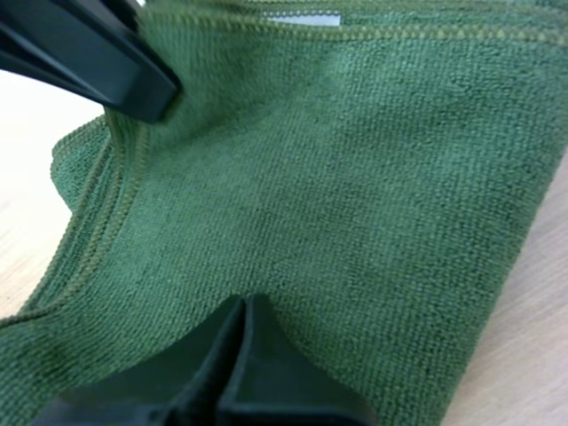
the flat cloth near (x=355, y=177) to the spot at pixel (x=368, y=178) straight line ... 0.4 centimetres
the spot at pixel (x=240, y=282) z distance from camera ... 11.5 centimetres
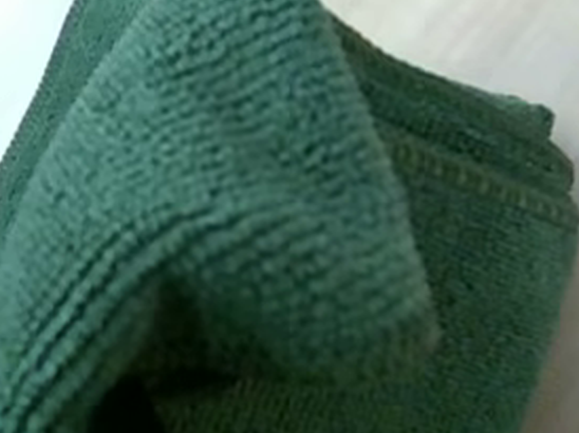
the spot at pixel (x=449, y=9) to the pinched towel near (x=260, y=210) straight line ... 16.2 centimetres
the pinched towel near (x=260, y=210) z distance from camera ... 9.9 centimetres
